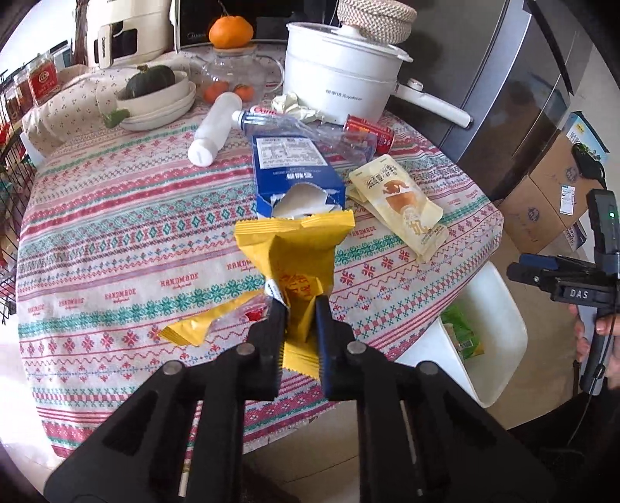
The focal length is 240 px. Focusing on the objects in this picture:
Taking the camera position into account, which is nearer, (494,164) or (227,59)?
(227,59)

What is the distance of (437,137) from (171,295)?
68.2cm

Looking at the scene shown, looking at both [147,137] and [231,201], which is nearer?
[231,201]

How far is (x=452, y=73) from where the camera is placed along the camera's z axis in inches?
15.42

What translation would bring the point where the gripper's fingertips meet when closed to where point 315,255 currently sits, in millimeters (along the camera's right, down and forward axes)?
(8, -28, 0)

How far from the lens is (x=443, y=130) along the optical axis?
0.495 m

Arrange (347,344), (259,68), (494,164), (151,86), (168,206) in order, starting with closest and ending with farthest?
(347,344) → (168,206) → (151,86) → (259,68) → (494,164)

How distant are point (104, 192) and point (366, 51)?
1.452 feet

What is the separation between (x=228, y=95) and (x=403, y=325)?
0.431m

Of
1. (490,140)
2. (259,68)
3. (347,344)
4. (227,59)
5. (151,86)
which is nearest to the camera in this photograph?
(347,344)

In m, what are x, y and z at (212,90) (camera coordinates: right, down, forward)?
(-0.174, -0.302, 0.376)

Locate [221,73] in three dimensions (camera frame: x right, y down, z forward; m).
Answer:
(-0.151, -0.324, 0.350)

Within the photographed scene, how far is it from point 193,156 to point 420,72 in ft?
2.106

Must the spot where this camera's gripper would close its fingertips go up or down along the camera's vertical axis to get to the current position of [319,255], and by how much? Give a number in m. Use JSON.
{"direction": "up", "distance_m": 0.028}

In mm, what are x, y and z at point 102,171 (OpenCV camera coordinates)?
(-317, -115, 270)

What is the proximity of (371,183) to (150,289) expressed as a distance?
0.285 metres

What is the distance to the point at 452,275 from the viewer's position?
0.871 feet

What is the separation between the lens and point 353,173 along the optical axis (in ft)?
0.963

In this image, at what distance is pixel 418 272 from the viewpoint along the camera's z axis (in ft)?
0.863

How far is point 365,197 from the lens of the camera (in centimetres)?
29.5

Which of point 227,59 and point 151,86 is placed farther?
point 227,59

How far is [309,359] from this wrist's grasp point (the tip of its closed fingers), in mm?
32

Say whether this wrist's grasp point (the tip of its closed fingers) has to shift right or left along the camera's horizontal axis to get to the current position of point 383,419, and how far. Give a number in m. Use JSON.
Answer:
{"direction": "right", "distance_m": 0.022}

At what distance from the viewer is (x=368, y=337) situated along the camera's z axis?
21.3 cm

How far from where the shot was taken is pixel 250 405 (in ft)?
0.529

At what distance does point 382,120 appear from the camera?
46.1 centimetres

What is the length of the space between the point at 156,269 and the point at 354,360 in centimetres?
21.7
